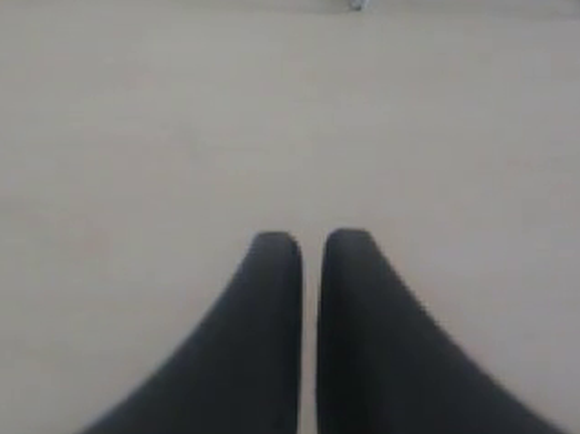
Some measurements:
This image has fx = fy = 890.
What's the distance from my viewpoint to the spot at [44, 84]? about 0.49 metres
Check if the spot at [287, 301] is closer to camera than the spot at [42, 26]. yep
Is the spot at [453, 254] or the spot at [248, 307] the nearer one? the spot at [248, 307]
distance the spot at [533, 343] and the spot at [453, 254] about 0.06 metres
